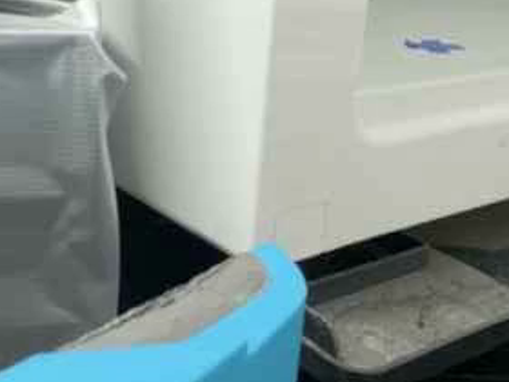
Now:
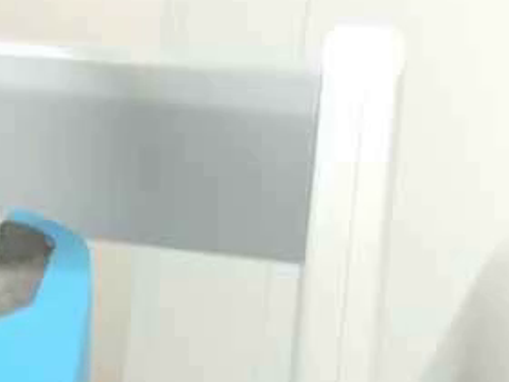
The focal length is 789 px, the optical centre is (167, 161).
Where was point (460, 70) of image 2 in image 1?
out of view
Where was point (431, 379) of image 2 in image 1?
out of view
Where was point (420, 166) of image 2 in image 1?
out of view
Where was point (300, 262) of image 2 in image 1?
out of view
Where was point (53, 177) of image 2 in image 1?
out of view
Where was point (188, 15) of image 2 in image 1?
out of view
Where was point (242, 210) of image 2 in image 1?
out of view
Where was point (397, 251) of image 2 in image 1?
out of view
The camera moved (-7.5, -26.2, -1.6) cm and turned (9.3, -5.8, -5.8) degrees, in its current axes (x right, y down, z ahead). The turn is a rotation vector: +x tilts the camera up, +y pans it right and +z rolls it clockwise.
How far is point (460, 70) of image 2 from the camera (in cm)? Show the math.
Same point in image 1: out of view, so can't triangulate
Estimated depth: about 26.5 cm
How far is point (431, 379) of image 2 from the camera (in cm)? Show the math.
Same point in image 1: out of view, so can't triangulate
Estimated depth: about 27.5 cm
